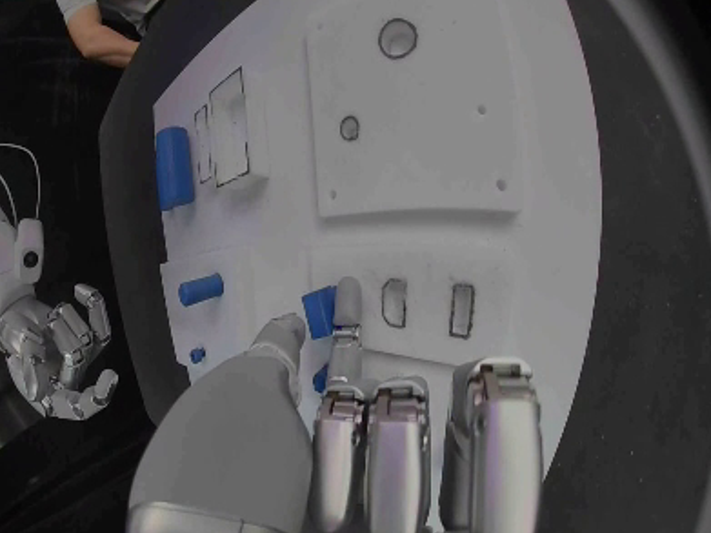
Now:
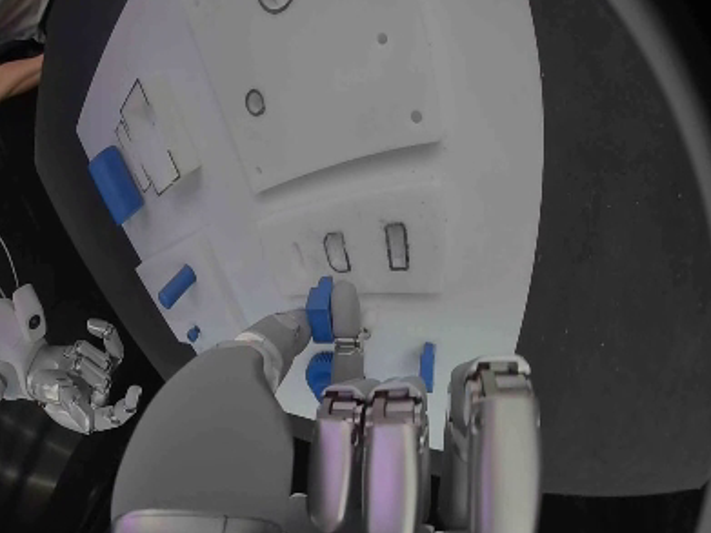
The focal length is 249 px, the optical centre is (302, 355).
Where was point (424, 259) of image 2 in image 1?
[487, 330]
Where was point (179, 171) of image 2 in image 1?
[249, 167]
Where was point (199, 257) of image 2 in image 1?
[233, 271]
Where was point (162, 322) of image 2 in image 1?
[166, 335]
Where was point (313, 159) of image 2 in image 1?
[395, 197]
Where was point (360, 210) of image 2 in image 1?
[431, 262]
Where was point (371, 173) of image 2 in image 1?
[447, 231]
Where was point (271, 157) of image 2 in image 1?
[351, 184]
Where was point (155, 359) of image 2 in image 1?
[143, 378]
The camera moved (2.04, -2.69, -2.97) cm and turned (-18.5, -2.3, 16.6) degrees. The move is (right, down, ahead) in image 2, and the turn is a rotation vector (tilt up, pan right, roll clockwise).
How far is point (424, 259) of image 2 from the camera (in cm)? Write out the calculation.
In image 1: (487, 330)
Lens distortion: too large to triangulate
Depth by eye ~ 11.7 cm
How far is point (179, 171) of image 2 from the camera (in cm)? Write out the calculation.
In image 1: (249, 167)
Lens distortion: too large to triangulate
Depth by eye ~ 13.9 cm
